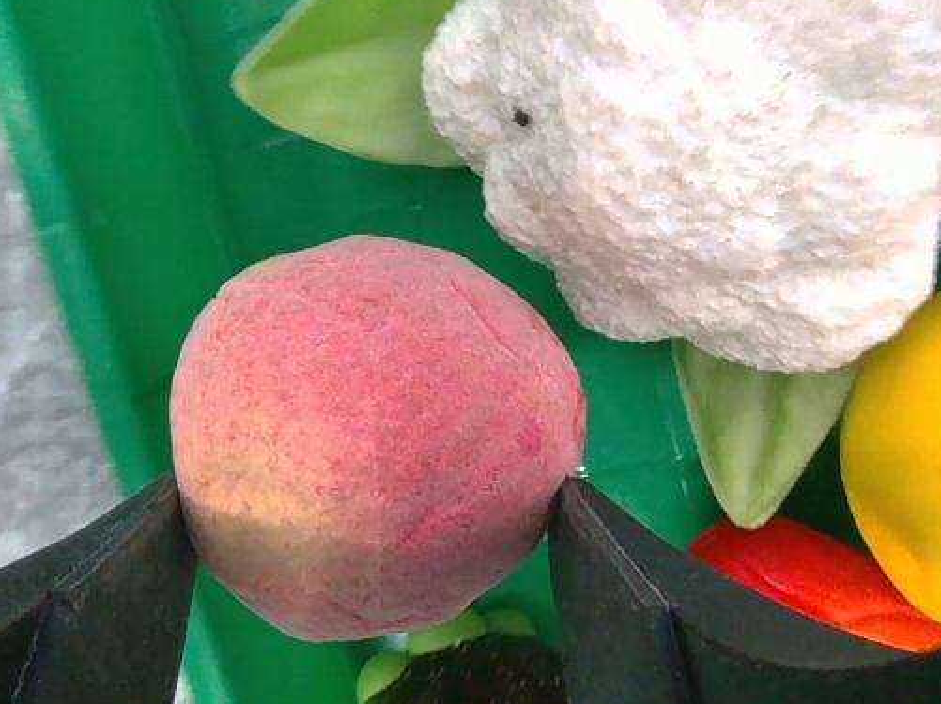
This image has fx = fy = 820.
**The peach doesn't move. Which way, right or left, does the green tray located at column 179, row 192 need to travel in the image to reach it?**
right

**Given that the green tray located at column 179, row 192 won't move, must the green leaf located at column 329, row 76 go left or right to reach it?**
left

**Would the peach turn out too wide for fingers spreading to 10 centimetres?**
no

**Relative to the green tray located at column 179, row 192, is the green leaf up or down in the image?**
up

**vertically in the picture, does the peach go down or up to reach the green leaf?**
up

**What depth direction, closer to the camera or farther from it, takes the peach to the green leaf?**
farther

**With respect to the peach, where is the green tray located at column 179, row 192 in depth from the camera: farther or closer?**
farther

